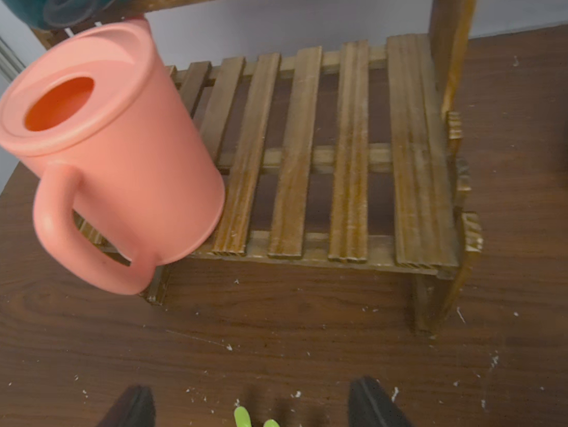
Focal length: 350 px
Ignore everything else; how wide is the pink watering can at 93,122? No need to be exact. 10 cm
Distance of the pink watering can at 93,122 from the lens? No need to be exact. 16 cm
